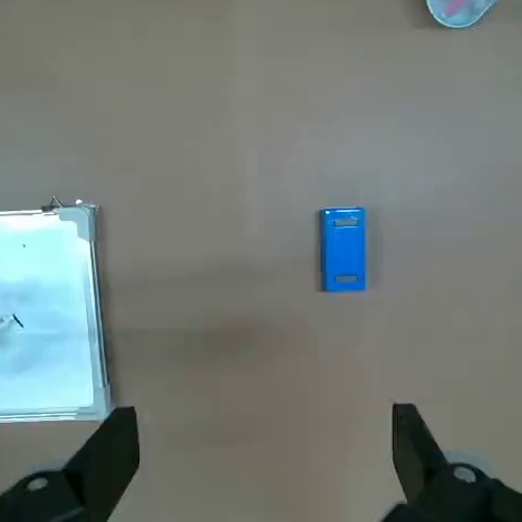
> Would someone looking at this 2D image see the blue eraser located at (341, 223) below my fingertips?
No
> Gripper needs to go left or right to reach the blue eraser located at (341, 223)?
Right
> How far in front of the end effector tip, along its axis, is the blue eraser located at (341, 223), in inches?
16.0 inches
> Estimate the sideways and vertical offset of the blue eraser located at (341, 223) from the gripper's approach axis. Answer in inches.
Right by 2.7 inches, up by 2.0 inches
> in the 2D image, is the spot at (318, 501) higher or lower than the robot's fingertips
Lower
